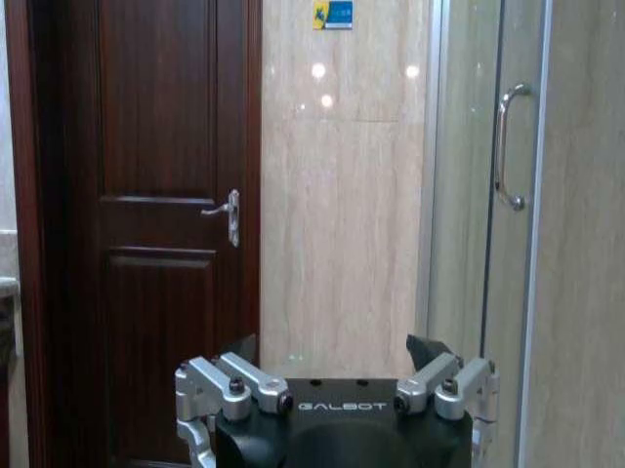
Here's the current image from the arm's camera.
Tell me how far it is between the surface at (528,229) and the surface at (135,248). 1.214 m
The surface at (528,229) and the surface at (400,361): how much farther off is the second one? 0.498 m
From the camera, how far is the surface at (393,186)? 1.005 m
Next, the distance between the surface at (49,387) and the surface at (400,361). 1.251 m
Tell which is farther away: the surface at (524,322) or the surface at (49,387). The surface at (49,387)
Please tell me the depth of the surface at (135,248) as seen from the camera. 1.173 m
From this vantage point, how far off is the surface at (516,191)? 0.565 m
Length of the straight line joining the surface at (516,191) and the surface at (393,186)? 0.458 m
